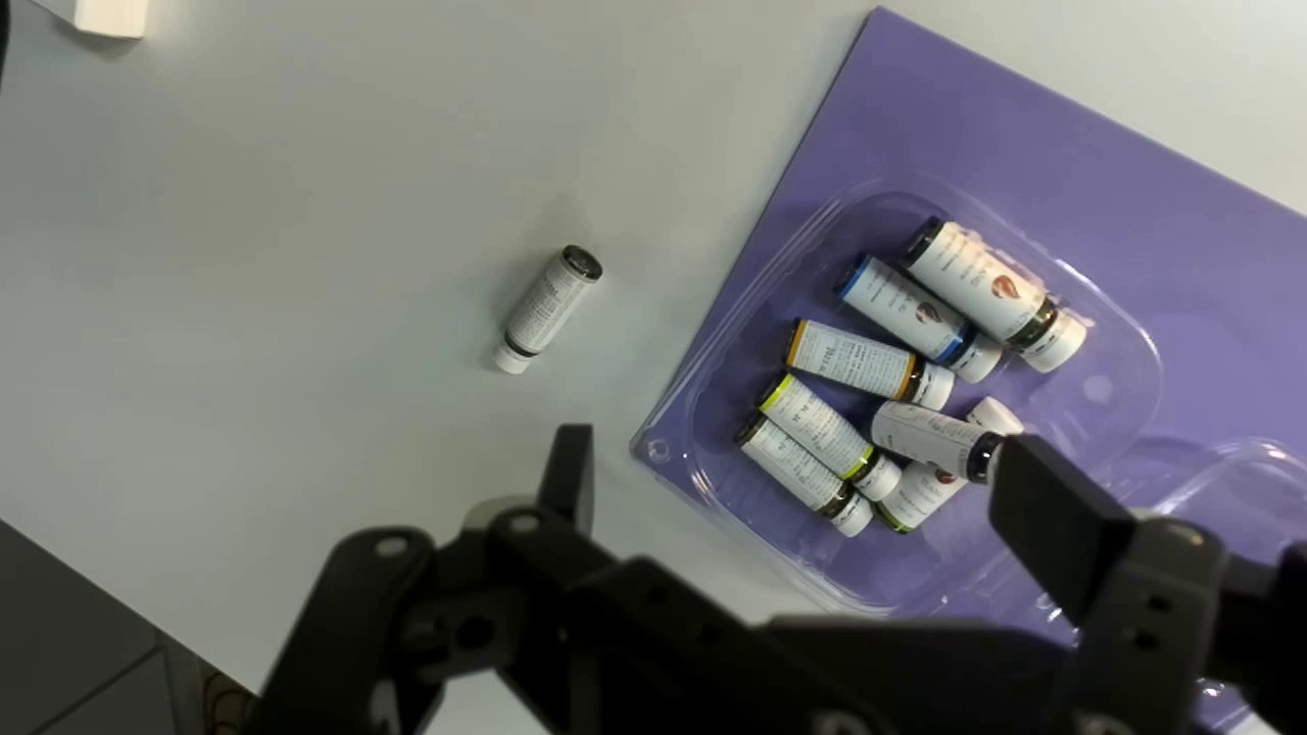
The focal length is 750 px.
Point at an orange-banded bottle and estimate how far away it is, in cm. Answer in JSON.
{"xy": [850, 359], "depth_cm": 35.2}
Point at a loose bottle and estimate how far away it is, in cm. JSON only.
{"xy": [543, 308], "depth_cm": 39.3}
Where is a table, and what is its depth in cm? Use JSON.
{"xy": [305, 306], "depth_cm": 46.6}
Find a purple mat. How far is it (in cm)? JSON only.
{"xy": [979, 112], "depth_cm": 32.7}
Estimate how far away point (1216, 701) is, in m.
0.370
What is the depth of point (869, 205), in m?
0.351
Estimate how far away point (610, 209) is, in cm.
39.0
